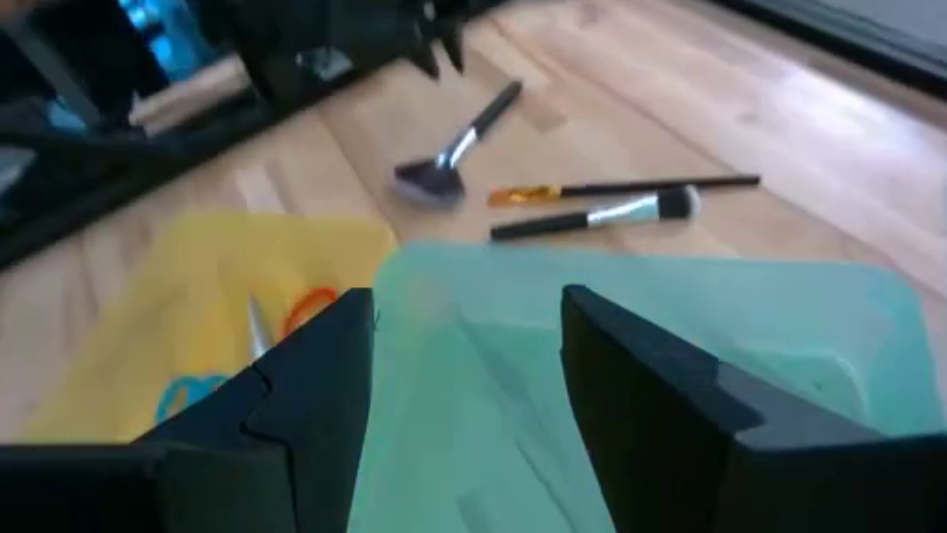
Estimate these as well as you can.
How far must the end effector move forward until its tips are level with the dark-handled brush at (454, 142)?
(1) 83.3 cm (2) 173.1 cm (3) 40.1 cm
3
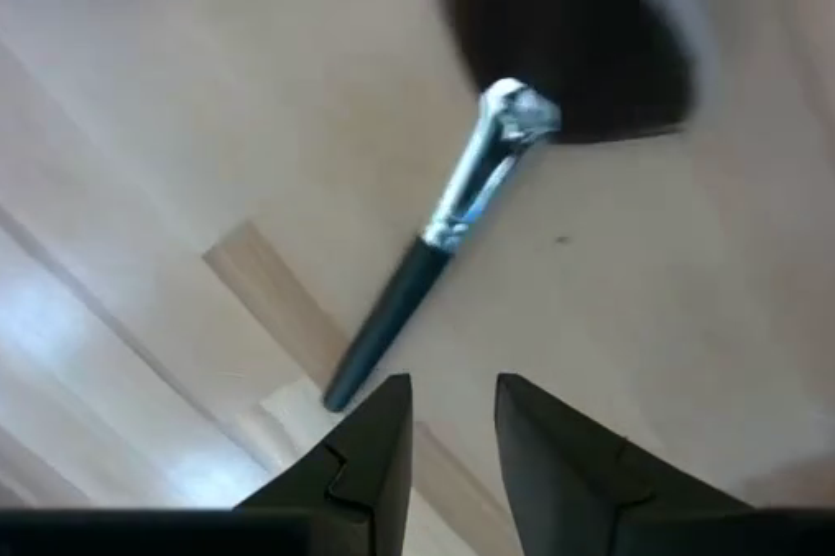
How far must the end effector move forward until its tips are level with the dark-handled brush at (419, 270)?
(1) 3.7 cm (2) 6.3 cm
2
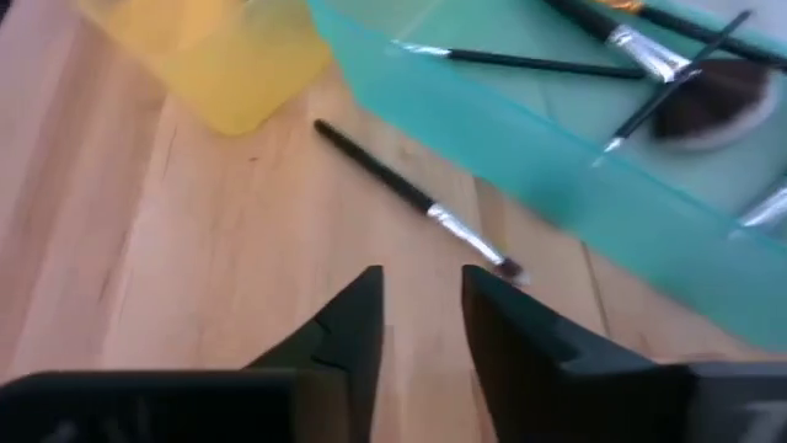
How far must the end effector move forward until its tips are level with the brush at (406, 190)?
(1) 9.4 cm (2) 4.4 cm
1
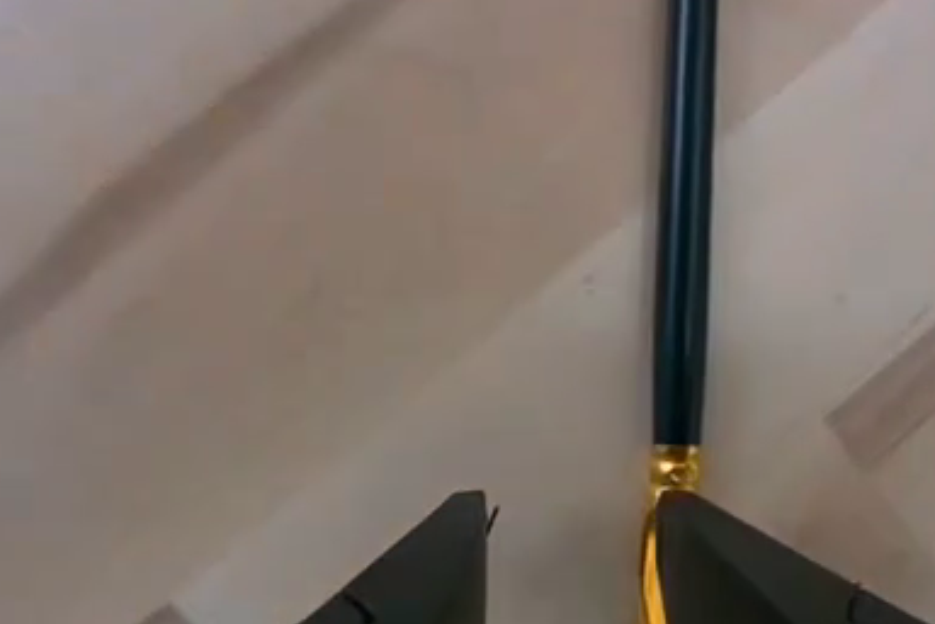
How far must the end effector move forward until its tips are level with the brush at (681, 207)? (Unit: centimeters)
2.4 cm
